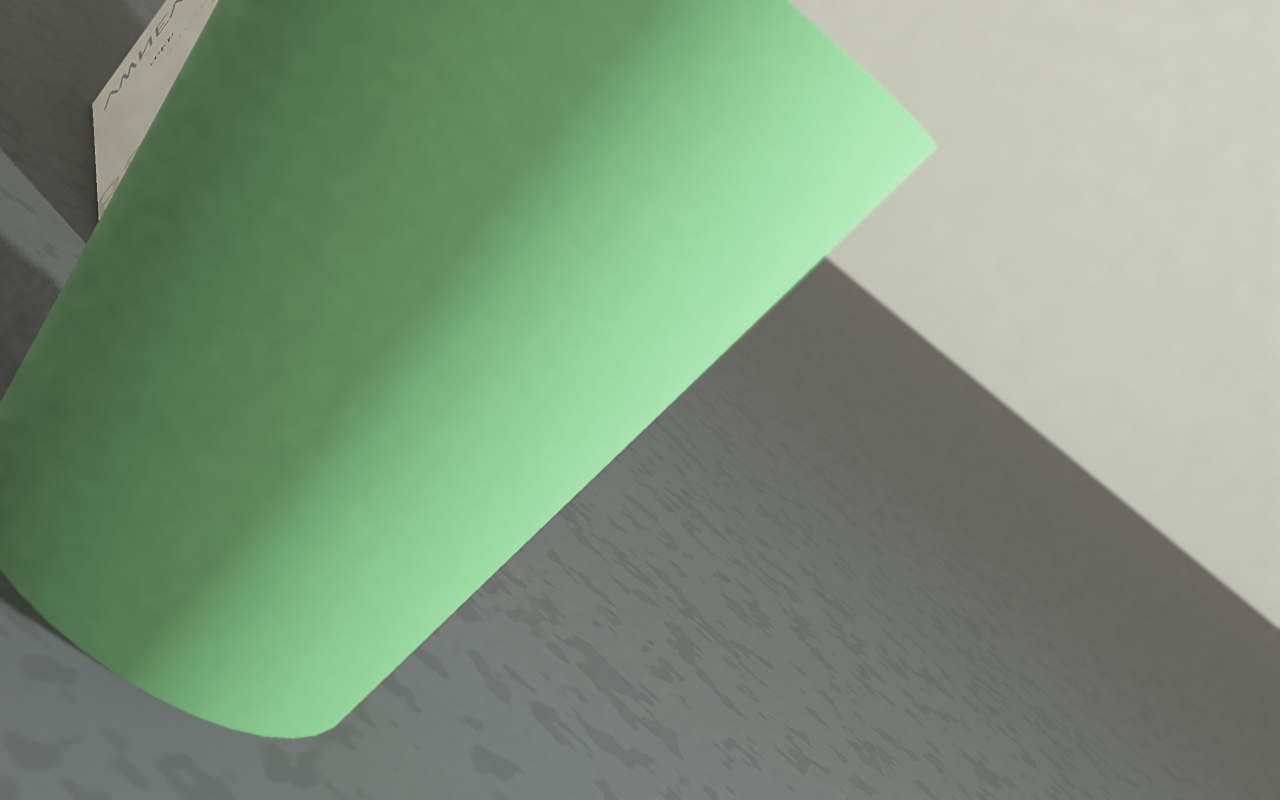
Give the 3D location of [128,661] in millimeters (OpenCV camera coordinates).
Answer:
(-56, 29, 180)

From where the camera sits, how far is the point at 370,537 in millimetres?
177

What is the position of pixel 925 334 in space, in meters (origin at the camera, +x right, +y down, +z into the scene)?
(0.498, -0.114, 2.881)

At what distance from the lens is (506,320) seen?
167 millimetres

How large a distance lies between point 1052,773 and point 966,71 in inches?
98.53

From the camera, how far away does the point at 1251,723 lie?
3.363ft

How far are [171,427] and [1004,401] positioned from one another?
108.99 inches

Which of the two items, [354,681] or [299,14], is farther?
[354,681]

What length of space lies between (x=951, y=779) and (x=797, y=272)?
0.24 m

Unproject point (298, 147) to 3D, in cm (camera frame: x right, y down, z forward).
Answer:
(-3.4, -2.5, 16.5)

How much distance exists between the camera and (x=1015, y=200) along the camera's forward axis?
2839mm

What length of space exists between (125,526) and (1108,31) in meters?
2.83

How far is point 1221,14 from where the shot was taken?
2756mm

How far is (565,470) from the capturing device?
185 millimetres

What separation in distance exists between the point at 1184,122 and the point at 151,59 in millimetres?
2663

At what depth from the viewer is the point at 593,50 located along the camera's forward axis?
0.16 meters

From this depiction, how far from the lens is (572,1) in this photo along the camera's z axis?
0.509ft

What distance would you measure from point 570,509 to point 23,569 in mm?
191

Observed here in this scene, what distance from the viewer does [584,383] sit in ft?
0.57
